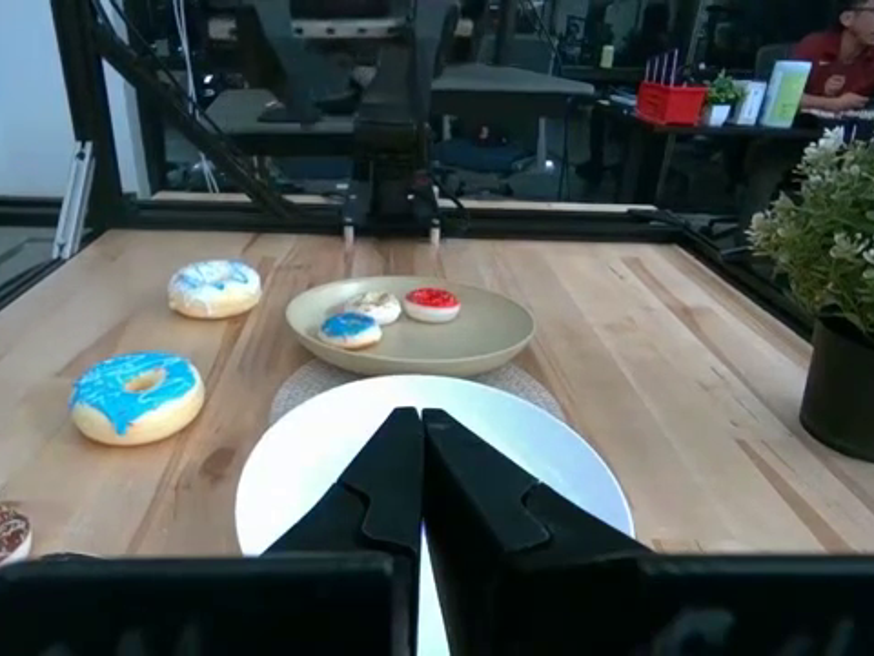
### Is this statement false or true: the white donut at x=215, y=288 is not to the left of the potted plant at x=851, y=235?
False.

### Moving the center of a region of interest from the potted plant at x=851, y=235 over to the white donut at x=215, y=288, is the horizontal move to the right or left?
Left.

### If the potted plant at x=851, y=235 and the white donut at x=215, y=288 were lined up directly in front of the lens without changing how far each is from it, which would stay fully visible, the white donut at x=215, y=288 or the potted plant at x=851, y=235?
The potted plant.

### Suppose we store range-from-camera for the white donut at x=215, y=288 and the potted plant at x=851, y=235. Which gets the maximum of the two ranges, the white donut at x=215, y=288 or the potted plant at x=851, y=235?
The white donut.

